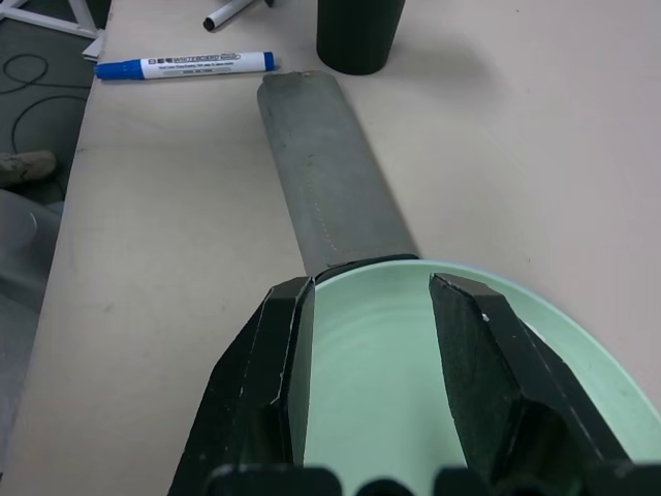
i need the depth for the blue cap at (120, 70)
Around 9.9 in.
Need depth of the spot at (126, 273) from the camera.
Around 7.5 in.
Where along the depth axis is the spot at (545, 223), counting from the camera?
Around 9.2 in.
Work out how far the spot at (381, 231) is from the camera's viewpoint.
Around 7.4 in.
Estimate how far the spot at (381, 231) lies from the blue cap at (120, 70) in the physical scene.
Around 7.8 in.
Can you estimate how far the spot at (268, 266) is from the spot at (545, 223)?
Around 6.3 in.
Tell me how far it is between the spot at (126, 273) and the spot at (177, 16).
Around 8.5 in.
